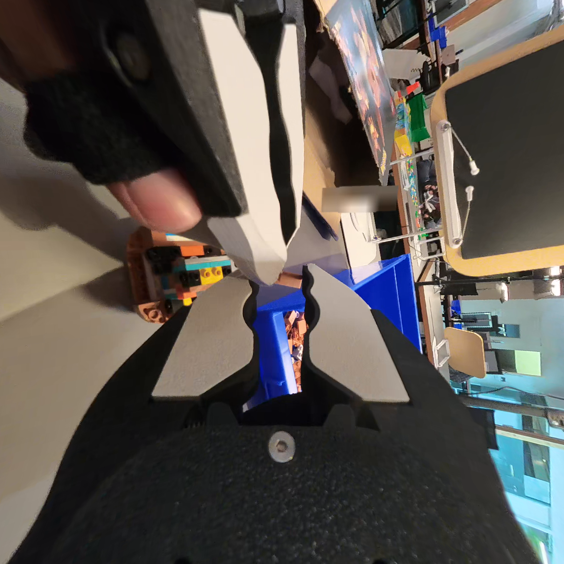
Question: As seen in the photo, which lies farther from the camera: pixel [54, 400] or pixel [439, 414]?
Answer: pixel [54, 400]

Question: As seen in the photo, which lies farther from the camera: pixel [526, 282] or pixel [183, 187]?
Answer: pixel [526, 282]

Question: As seen in the photo, which lies farther from the camera: pixel [538, 481] or pixel [263, 404]?
Answer: pixel [538, 481]

Question: How far away from the viewer does pixel [124, 384] sit? (in cm) A rough figure will do.
Answer: 6

Question: How far do you reckon pixel [54, 400] is from pixel [526, 282]? (in cm) A rough figure will do.
Answer: 651

